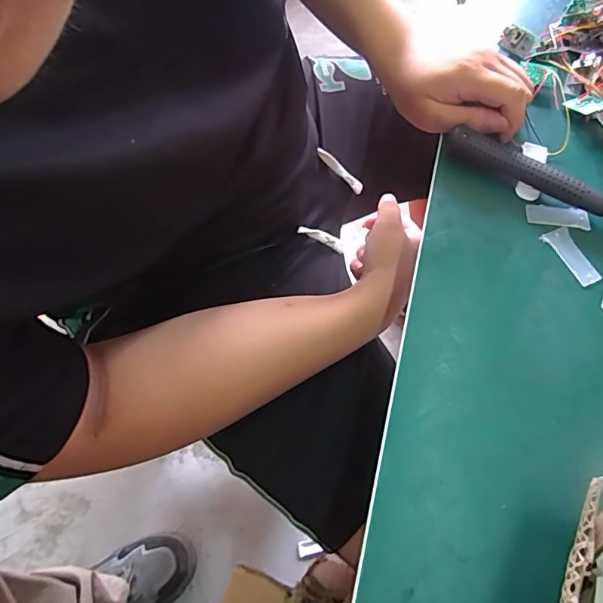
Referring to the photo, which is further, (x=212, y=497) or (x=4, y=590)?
(x=212, y=497)

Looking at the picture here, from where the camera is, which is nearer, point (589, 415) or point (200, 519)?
point (589, 415)

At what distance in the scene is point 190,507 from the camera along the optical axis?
3.200 feet

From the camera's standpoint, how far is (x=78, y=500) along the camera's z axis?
0.992m

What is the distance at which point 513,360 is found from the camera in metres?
0.292

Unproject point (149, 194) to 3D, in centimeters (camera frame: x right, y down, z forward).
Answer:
(-8.6, -6.6, 29.0)

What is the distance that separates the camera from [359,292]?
1.400 feet

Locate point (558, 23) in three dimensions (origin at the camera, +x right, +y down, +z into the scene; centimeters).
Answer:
(27.5, -29.9, 43.2)

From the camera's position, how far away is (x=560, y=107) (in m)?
0.380

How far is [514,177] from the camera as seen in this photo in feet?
1.119

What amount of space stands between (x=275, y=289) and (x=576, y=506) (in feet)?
1.009

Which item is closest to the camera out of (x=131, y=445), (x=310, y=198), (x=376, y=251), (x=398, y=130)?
(x=131, y=445)

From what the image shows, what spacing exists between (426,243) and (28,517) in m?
0.947

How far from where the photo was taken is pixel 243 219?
0.396 meters

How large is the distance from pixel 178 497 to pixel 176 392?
2.263ft

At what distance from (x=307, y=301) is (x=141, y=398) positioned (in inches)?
5.65

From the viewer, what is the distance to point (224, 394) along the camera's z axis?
39.9 centimetres

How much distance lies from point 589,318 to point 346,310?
0.197 metres

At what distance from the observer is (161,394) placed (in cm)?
36.7

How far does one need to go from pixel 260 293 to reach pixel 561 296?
277 millimetres

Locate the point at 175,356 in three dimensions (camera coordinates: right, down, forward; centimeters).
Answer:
(-8.8, 3.6, 38.1)

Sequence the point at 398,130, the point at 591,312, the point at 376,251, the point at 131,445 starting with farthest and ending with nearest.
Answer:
the point at 398,130 → the point at 376,251 → the point at 131,445 → the point at 591,312

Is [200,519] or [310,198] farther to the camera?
[200,519]
